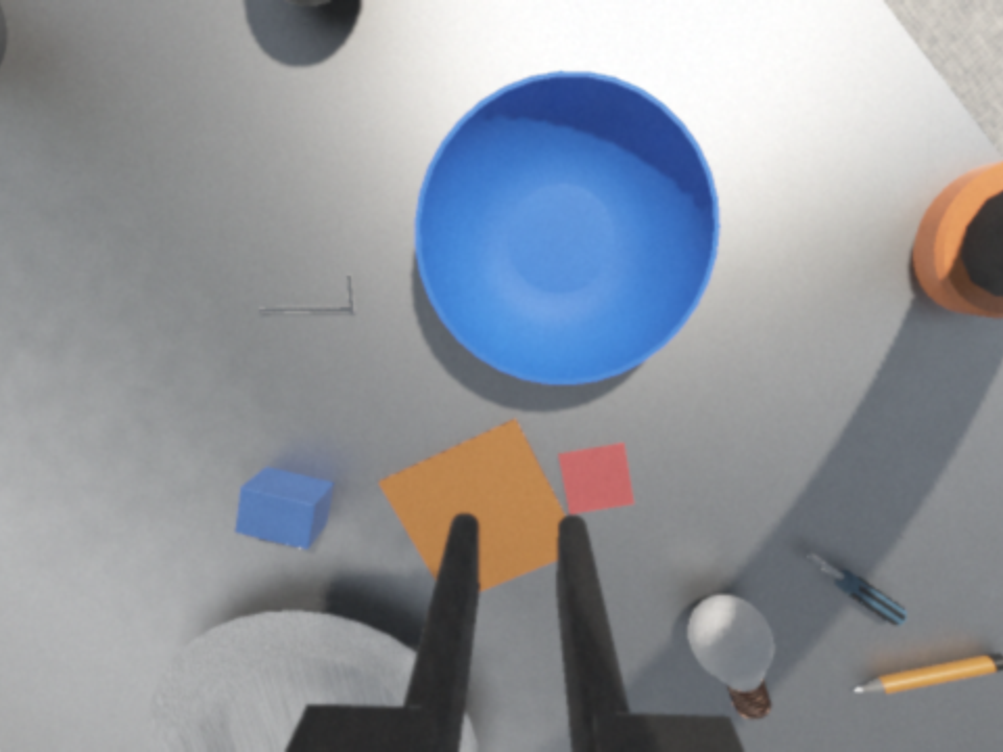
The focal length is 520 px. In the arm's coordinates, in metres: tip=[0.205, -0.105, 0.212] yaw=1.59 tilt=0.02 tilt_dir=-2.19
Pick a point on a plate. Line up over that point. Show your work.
Plate: at (274, 679)
Where the gripper would land: (525, 377)
Gap right in the picture ≈ -0.196 m
Gap up in the picture ≈ -0.257 m
Picture right, in the arm's axes = (cos(yaw), sin(yaw)) = (cos(1.59), sin(1.59)) = (-0.019, 1.000)
Picture up, in the arm's axes = (-sin(yaw), cos(yaw)) = (-1.000, -0.019)
Move = gap right × picture right + gap up × picture up = -0.196 × (-0.019, 1.000) + (-0.257) × (-1.000, -0.019) = (0.261, -0.191) m
Target = tip + move = (0.205, -0.105) + (0.261, -0.191) = (0.466, -0.296) m
Distance to move = √(0.261² + (-0.191)²) = 0.323 m
Already lined up (within 0.02 m)? 0.323 ≥ 0.02, so no
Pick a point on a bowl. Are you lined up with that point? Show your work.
Bowl: at (567, 226)
Where the gripper would land: (525, 377)
Gap right in the picture ≈ 0.025 m
Gap up in the picture ≈ 0.086 m
Picture right, in the arm's axes = (cos(yaw), sin(yaw)) = (cos(1.59), sin(1.59)) = (-0.019, 1.000)
Picture up, in the arm's axes = (-sin(yaw), cos(yaw)) = (-1.000, -0.019)
Move = gap right × picture right + gap up × picture up = 0.025 × (-0.019, 1.000) + 0.086 × (-1.000, -0.019) = (-0.086, 0.023) m
Target = tip + move = (0.205, -0.105) + (-0.086, 0.023) = (0.119, -0.082) m
Distance to move = √((-0.086)² + 0.023²) = 0.089 m
Lined up (within 0.02 m)? 0.089 ≥ 0.02, so no
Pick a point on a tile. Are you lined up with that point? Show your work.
Tile: at (487, 489)
Where the gripper would land: (525, 377)
Gap right in the picture ≈ -0.027 m
Gap up in the picture ≈ -0.092 m
Picture right, in the arm's axes = (cos(yaw), sin(yaw)) = (cos(1.59), sin(1.59)) = (-0.019, 1.000)
Picture up, in the arm's axes = (-sin(yaw), cos(yaw)) = (-1.000, -0.019)
Move = gap right × picture right + gap up × picture up = -0.027 × (-0.019, 1.000) + (-0.092) × (-1.000, -0.019) = (0.093, -0.025) m
Target = tip + move = (0.205, -0.105) + (0.093, -0.025) = (0.298, -0.130) m
Distance to move = √(0.093² + (-0.025)²) = 0.096 m
Lined up (within 0.02 m)? 0.096 ≥ 0.02, so no
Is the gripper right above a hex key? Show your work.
Hex key: at (318, 308)
Where the gripper would land: (525, 377)
Gap right in the picture ≈ -0.136 m
Gap up in the picture ≈ 0.035 m
Picture right, in the arm's axes = (cos(yaw), sin(yaw)) = (cos(1.59), sin(1.59)) = (-0.019, 1.000)
Picture up, in the arm's axes = (-sin(yaw), cos(yaw)) = (-1.000, -0.019)
Move = gap right × picture right + gap up × picture up = -0.136 × (-0.019, 1.000) + 0.035 × (-1.000, -0.019) = (-0.032, -0.137) m
Target = tip + move = (0.205, -0.105) + (-0.032, -0.137) = (0.173, -0.242) m
Distance to move = √((-0.032)² + (-0.137)²) = 0.141 m
Lined up (within 0.02 m)? 0.141 ≥ 0.02, so no
